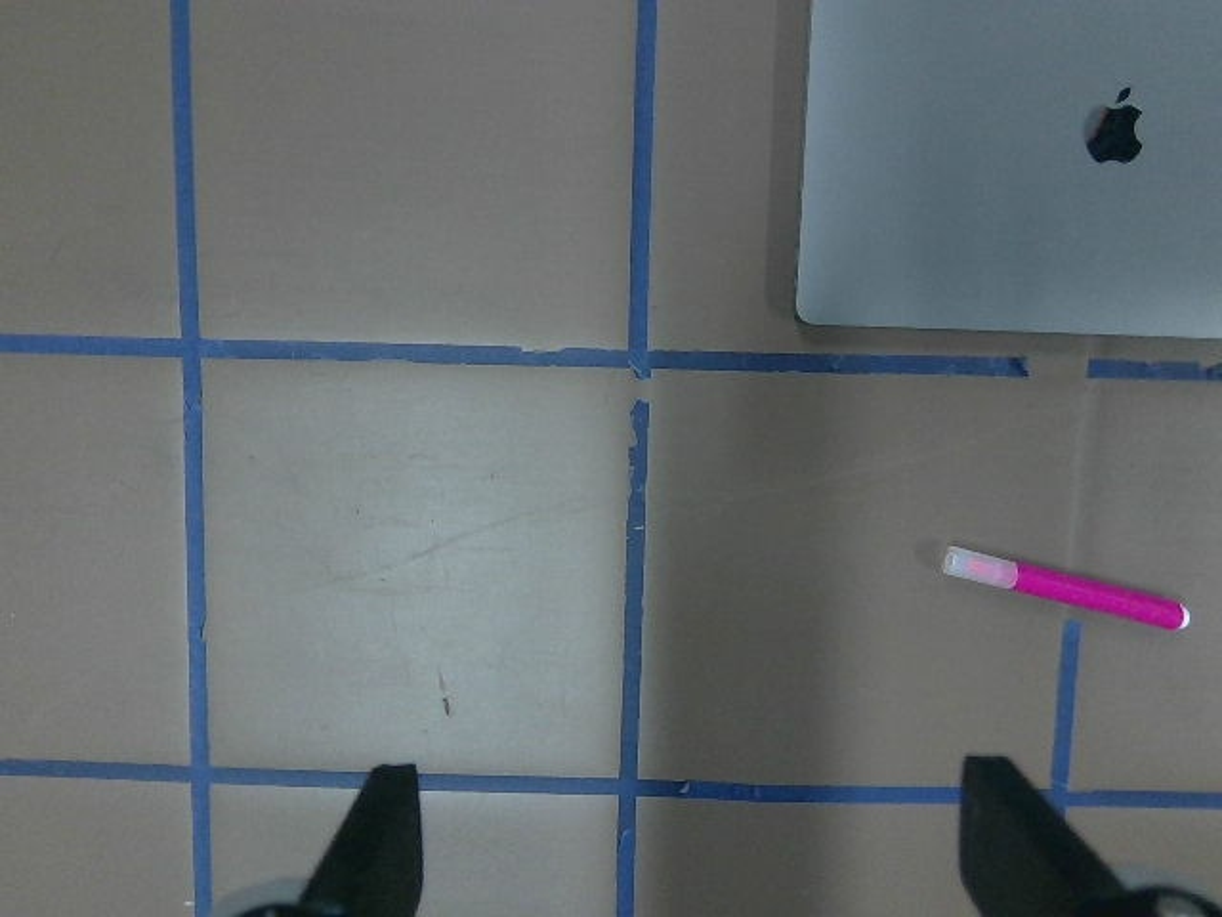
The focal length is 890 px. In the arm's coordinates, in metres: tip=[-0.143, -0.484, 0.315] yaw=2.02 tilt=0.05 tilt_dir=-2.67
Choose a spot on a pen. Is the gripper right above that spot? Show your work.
Pen: at (1064, 587)
Spot straight below the gripper: (644, 531)
Error right in the picture ≈ 0.222 m
Error up in the picture ≈ -0.032 m
Picture right, in the arm's axes = (cos(yaw), sin(yaw)) = (cos(2.02), sin(2.02)) = (-0.434, 0.901)
Picture up, in the arm's axes = (-sin(yaw), cos(yaw)) = (-0.901, -0.434)
Move = error right * picture right + error up * picture up = 0.222 * (-0.434, 0.901) + (-0.032) * (-0.901, -0.434) = (-0.068, 0.214) m
New position = tip + move = (-0.143, -0.484) + (-0.068, 0.214) = (-0.211, -0.270) m
Distance to move = sqrt((-0.068)^2 + 0.214^2) = 0.225 m
Lined up (within 0.02 m)? 0.225 >= 0.02, so no
